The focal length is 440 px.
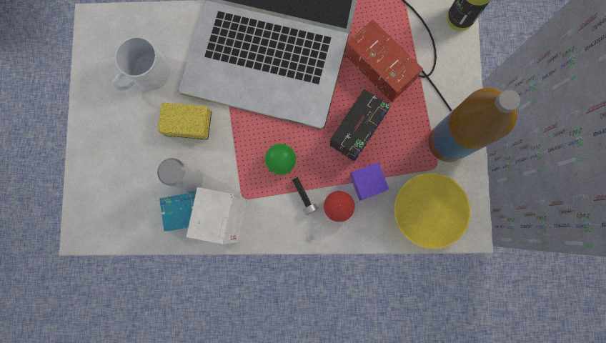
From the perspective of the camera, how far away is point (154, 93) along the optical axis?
996 millimetres

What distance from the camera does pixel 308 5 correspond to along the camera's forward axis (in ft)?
3.137

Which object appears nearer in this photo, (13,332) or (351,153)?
(351,153)

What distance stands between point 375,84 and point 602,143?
49.5 centimetres

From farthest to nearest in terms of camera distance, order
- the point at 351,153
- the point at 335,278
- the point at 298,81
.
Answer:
the point at 335,278
the point at 298,81
the point at 351,153

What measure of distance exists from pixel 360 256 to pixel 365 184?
0.864 metres

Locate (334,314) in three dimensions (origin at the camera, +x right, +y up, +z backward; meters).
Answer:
(0.117, -0.539, -1.671)

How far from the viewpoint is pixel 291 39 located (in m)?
0.984

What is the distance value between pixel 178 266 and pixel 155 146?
34.10 inches

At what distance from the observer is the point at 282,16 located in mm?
990

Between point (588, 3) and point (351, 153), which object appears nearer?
point (351, 153)

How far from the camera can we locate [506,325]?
5.380ft

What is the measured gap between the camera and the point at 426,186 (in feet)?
3.055

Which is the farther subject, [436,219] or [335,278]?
[335,278]

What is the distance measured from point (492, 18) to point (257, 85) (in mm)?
1271

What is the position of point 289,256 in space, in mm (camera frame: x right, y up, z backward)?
(-54, -326, -1706)

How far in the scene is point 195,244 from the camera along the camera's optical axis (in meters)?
0.948

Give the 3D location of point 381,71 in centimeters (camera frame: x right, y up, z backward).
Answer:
(16.0, 20.5, -90.8)

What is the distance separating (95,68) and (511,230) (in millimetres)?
1267

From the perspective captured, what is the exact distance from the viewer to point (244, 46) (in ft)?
3.239

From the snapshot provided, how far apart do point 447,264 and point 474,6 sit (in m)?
1.066

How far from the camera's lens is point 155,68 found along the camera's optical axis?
92.5 cm

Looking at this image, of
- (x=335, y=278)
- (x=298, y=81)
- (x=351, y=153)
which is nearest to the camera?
(x=351, y=153)
